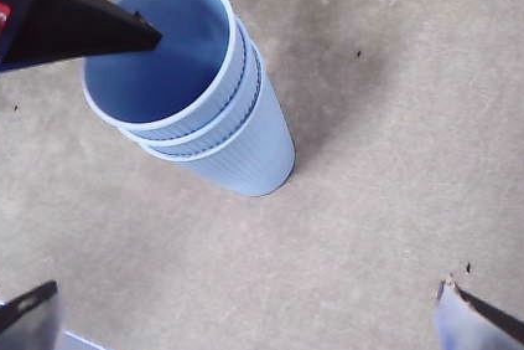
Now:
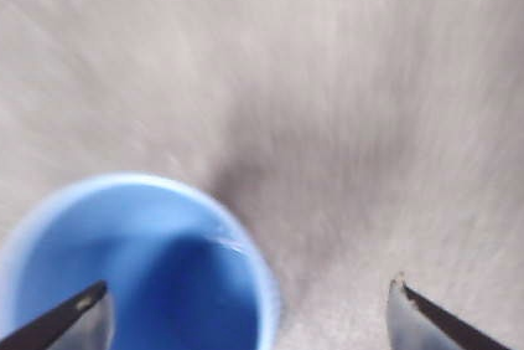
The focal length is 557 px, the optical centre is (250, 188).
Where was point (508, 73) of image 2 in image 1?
out of view
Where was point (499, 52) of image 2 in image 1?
out of view
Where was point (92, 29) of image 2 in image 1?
out of view
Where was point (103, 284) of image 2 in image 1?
on the gripper
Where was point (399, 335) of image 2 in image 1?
on the gripper
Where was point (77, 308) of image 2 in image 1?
on the gripper
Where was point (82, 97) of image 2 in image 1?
out of view
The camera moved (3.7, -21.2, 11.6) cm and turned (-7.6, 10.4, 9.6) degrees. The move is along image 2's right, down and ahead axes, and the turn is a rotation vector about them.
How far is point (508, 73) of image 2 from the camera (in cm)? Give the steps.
In image 1: out of view, so can't triangulate
Depth by eye ≈ 24.6 cm
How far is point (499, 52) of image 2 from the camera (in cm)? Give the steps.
In image 1: out of view, so can't triangulate
Depth by eye ≈ 24.8 cm
